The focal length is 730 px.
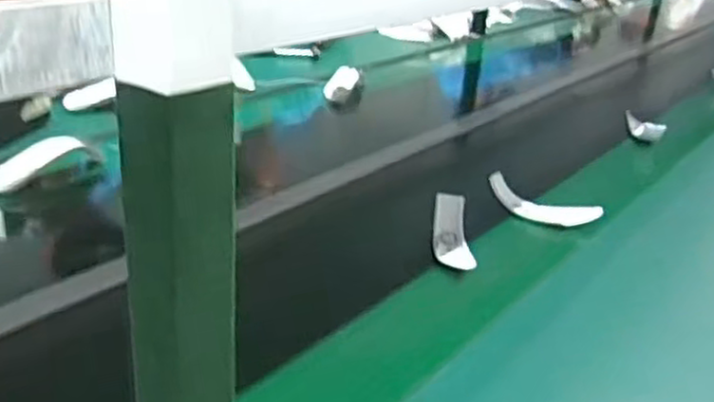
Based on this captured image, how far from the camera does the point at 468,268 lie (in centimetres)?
101.1

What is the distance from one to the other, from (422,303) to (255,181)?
1713 mm

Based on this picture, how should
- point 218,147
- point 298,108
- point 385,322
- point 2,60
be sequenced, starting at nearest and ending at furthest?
point 2,60
point 218,147
point 385,322
point 298,108

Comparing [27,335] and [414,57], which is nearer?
[27,335]

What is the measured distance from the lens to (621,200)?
4.304 ft

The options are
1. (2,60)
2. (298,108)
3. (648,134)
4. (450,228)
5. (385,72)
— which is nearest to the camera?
(2,60)

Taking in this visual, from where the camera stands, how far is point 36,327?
2.820 feet

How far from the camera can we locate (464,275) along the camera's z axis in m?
1.06

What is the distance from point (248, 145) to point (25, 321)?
1.75 m

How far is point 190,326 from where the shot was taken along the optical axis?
1.308 feet

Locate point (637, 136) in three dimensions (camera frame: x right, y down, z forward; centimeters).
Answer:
(63.5, -14.7, 164.7)

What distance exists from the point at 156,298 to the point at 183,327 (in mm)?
24

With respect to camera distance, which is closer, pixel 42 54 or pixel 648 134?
pixel 42 54

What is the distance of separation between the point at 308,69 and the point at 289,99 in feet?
2.01

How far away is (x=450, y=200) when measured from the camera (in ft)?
3.82

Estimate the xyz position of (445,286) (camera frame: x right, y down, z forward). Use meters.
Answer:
(0.126, 0.122, 1.032)

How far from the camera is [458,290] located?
1030 millimetres

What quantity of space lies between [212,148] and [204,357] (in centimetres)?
12.7

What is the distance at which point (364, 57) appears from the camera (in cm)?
236.5

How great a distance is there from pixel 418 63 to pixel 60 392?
1.83m

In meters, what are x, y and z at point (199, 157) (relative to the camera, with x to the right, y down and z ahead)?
(-0.076, -0.021, 0.350)

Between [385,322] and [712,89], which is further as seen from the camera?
[712,89]

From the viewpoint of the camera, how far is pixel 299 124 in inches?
101.03
